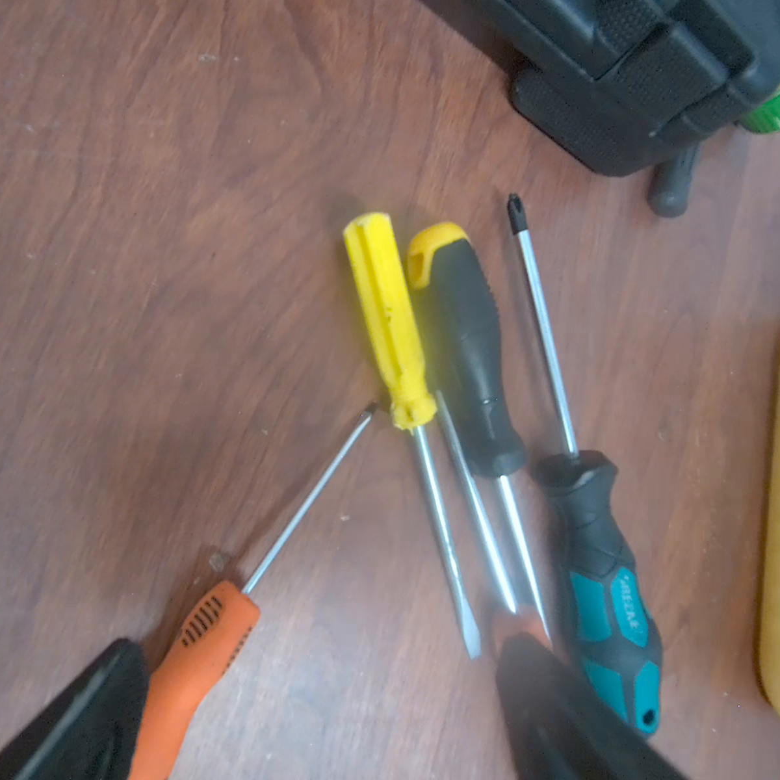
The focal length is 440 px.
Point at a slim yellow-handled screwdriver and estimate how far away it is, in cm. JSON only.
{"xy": [368, 234], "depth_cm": 14.2}
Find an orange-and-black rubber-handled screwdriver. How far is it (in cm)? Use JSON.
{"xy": [221, 621], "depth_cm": 12.8}
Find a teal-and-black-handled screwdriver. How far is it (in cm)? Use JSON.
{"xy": [611, 640], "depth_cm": 16.8}
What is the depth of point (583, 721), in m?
0.067
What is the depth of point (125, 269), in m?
0.133
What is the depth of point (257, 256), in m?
0.147
